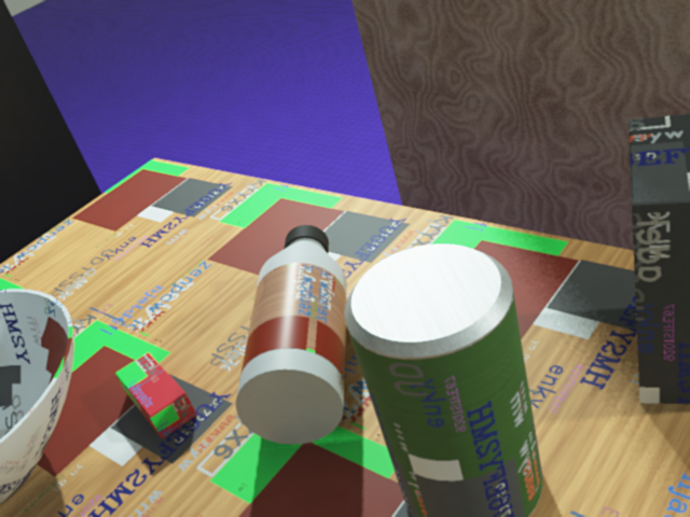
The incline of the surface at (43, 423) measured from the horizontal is 58 deg.
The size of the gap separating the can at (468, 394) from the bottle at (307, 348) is 3.9 cm.
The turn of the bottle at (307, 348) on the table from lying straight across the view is 89 deg.
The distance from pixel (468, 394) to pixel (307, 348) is 12.8 cm.
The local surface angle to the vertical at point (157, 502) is 90 deg.
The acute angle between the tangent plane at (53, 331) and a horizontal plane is 59 deg.
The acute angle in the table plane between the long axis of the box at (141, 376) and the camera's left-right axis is 53 deg.
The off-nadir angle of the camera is 56 deg.
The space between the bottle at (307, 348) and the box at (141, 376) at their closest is 4.0 cm.
